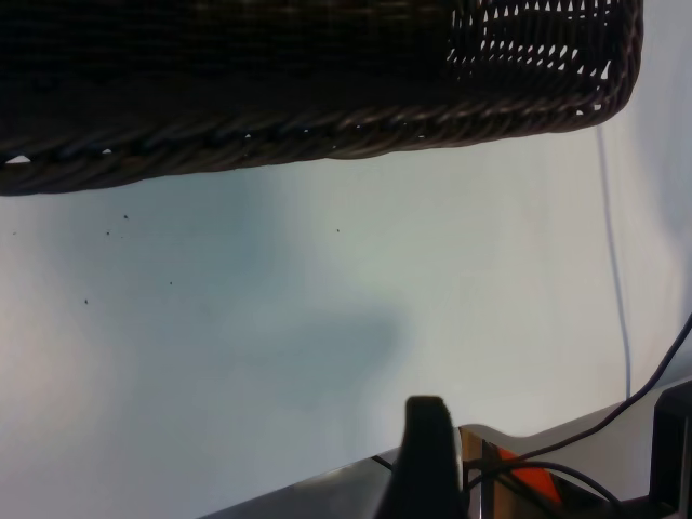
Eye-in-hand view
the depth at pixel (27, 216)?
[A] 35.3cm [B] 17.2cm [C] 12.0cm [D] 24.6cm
[D] 24.6cm
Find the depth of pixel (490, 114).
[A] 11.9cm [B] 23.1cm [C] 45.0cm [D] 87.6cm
[B] 23.1cm
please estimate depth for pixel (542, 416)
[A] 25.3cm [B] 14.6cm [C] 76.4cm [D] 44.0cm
[D] 44.0cm
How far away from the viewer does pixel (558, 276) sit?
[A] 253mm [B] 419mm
[B] 419mm
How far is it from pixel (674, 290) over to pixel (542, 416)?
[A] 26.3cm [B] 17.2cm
[B] 17.2cm
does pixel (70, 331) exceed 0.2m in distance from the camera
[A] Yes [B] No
[A] Yes
